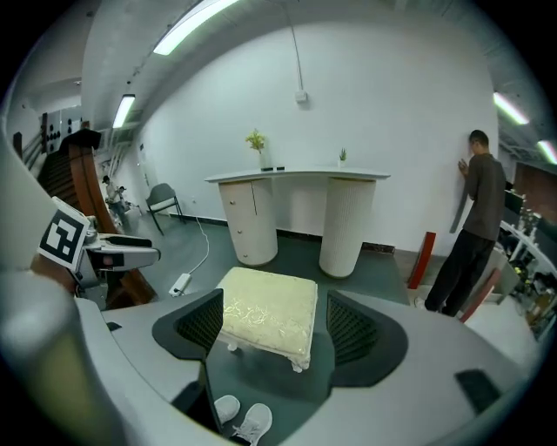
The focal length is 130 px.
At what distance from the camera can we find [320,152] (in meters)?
0.996

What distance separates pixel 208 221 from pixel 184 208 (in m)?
0.698

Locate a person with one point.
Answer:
[475,235]

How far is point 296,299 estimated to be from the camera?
416 millimetres

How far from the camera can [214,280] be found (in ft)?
3.515

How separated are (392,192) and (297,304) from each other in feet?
3.775

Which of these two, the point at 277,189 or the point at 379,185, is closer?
the point at 379,185

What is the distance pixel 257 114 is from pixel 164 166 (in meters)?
2.260

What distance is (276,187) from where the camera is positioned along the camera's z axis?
1309mm

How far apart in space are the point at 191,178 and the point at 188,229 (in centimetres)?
87.9

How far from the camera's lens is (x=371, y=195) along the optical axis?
2.117 feet

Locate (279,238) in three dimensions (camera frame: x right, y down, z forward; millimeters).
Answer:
(40, 150, 1542)

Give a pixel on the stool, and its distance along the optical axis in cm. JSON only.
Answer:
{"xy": [268, 327], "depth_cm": 34.0}

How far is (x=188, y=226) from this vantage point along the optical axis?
215.6 cm

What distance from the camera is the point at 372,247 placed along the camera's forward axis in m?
1.160

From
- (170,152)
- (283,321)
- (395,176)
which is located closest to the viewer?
(283,321)

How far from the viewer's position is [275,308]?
0.392 m

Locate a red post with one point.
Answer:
[424,258]

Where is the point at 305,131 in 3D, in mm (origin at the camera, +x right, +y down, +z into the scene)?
(242, -791, 965)

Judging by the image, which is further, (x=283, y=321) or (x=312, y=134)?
(x=312, y=134)
